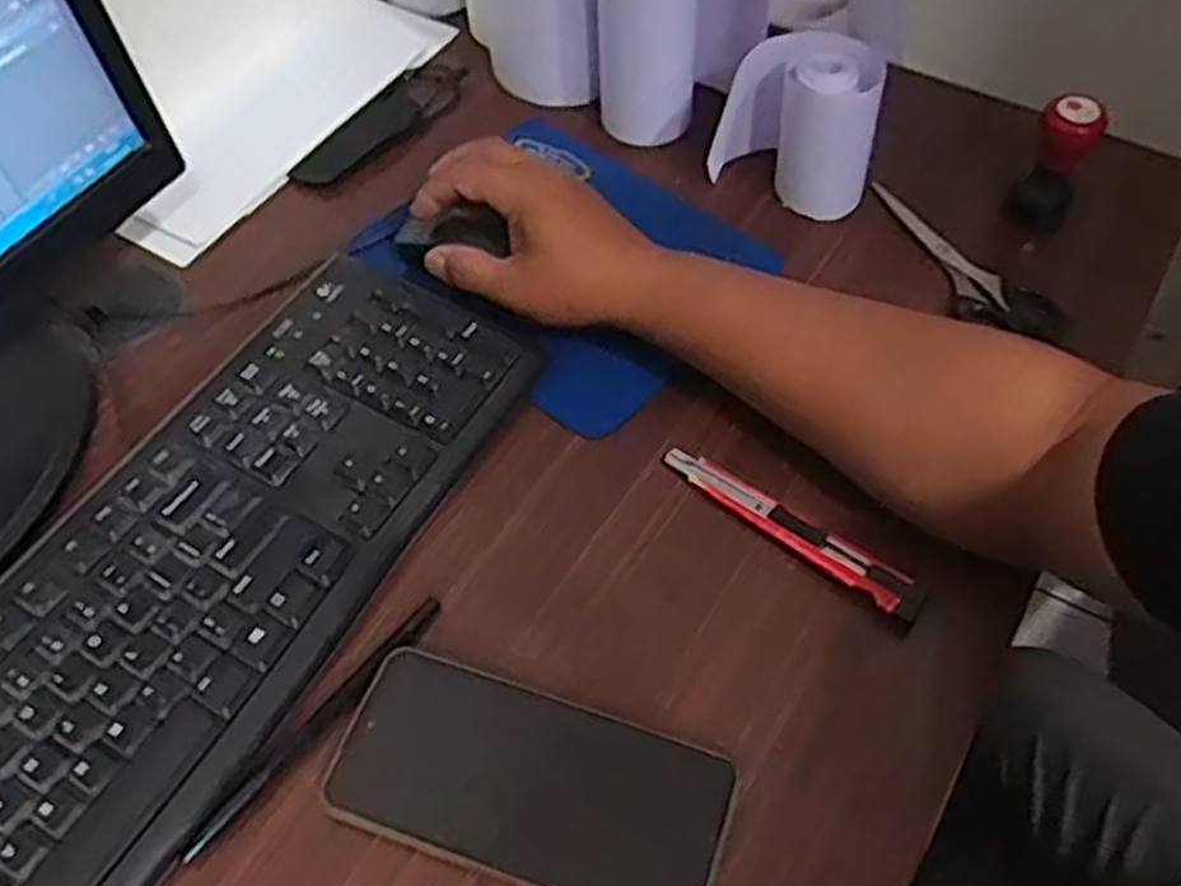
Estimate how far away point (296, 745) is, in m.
0.429
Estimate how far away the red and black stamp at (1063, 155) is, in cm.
57.0
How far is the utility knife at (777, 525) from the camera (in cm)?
48.3
